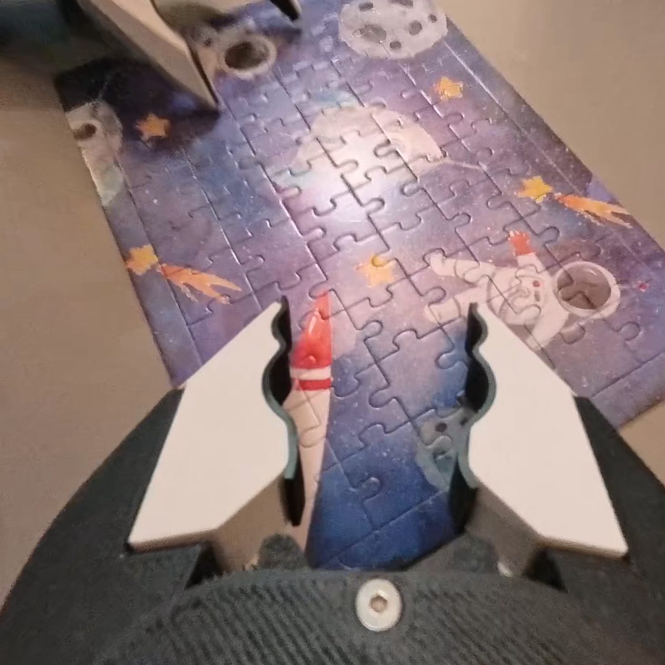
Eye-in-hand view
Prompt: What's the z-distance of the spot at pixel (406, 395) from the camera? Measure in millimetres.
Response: 152 mm

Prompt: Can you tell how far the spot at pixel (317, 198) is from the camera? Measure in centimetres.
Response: 19.1 cm

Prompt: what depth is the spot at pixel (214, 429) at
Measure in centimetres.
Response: 8.3 cm

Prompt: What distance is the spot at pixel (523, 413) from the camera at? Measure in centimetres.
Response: 7.9 cm

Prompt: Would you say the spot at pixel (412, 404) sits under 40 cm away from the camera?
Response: yep

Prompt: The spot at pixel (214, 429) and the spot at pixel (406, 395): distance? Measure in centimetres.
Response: 8.7 cm

